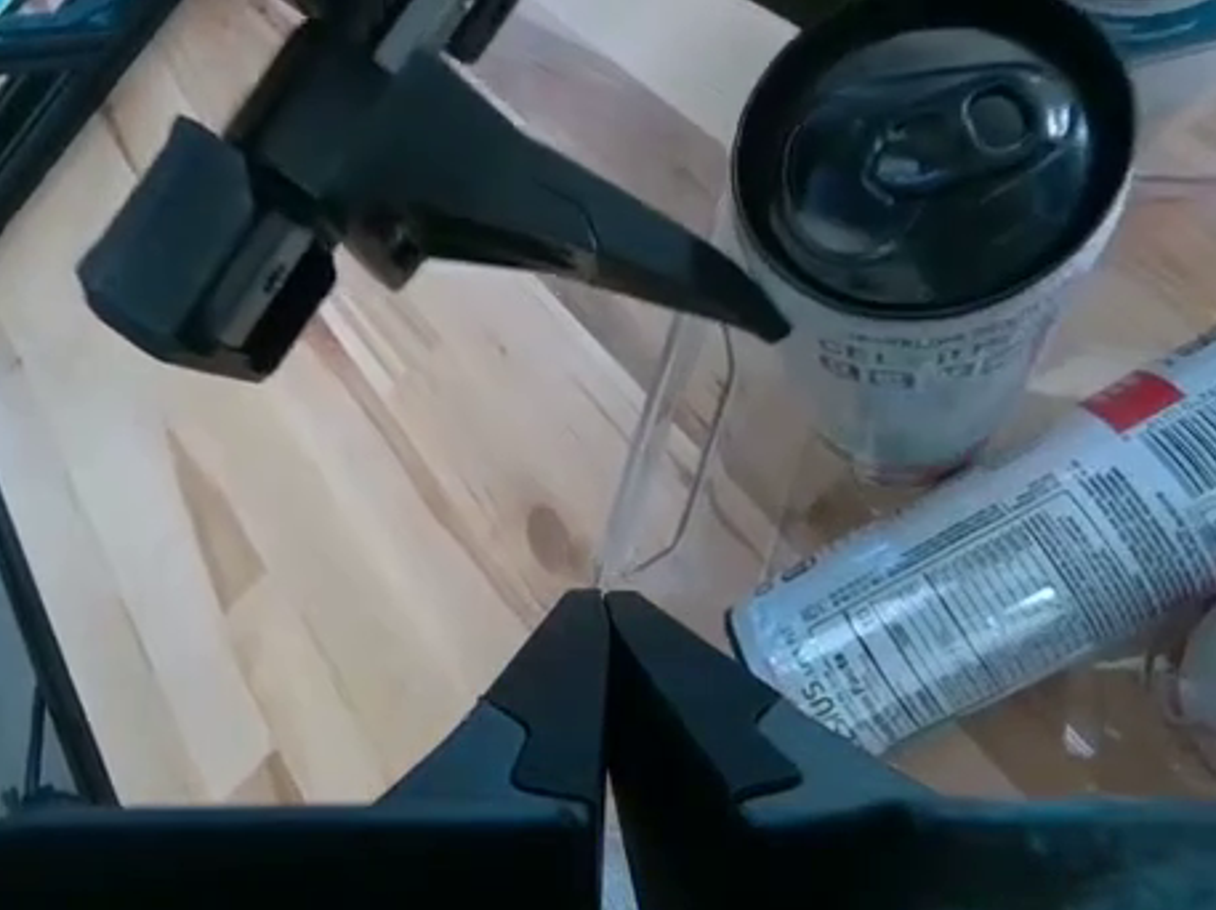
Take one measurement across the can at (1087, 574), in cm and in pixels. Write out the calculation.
Actual size: about 5.2 cm
Edge pixels: (1023, 452), (1125, 645)
Apparent size = sqrt((1125 - 1023)^2 + (645 - 452)^2) = 218 px
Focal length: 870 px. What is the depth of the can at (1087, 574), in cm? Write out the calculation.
Distance from the camera = focal length * actual size / apparent size = 870 * 5.2 / 218 = 20.8 cm
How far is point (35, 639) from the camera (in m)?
0.469
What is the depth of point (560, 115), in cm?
38.0
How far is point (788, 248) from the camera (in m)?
0.134
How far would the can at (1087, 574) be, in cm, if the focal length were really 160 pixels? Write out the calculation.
Distance from the camera = focal length * actual size / apparent size = 160 * 5.2 / 218 = 3.8 cm
